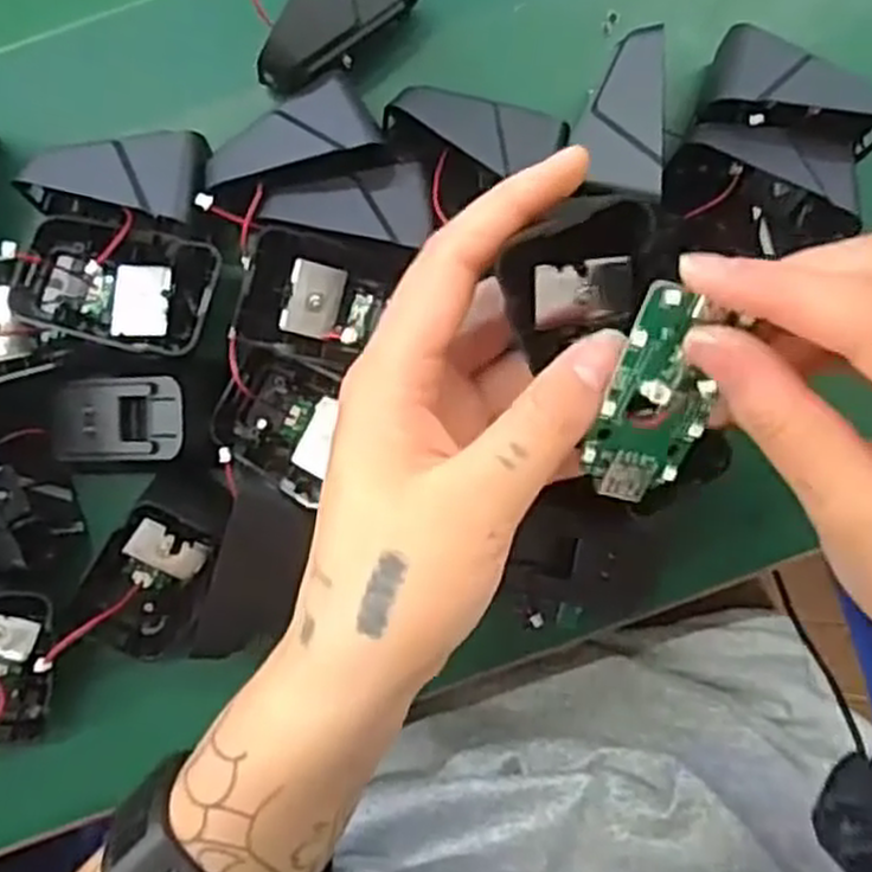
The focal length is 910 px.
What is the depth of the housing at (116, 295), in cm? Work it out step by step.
Opposite edges: (19, 264), (210, 301)
Physical span: about 7.1 cm
Apparent span = sqrt((210 - 19)^2 + (301 - 264)^2) = 195 px
Distance = focal length * physical span / apparent span = 910 * 7.1 / 195 = 33.1 cm
